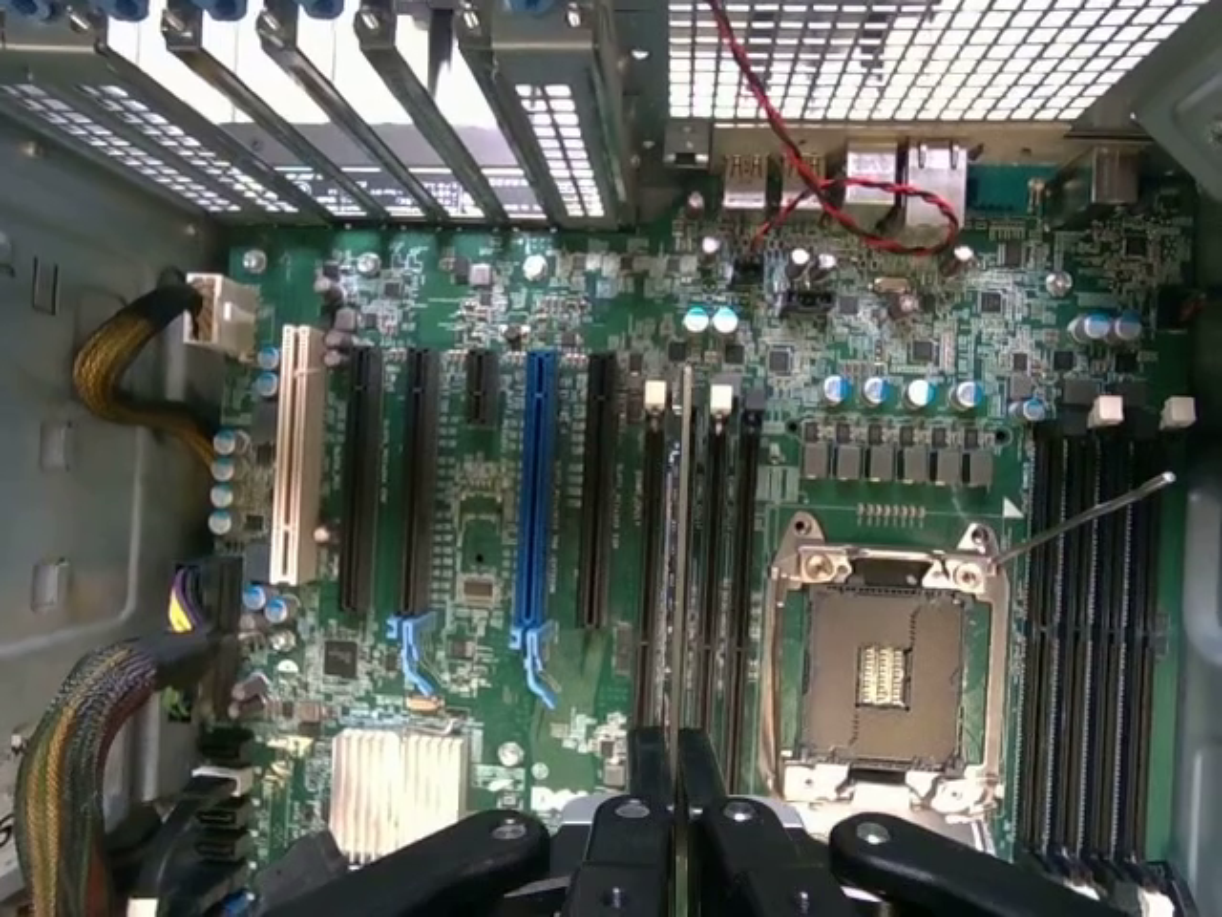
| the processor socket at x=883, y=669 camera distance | 24.5 centimetres. |
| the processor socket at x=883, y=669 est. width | 7.9 centimetres. |
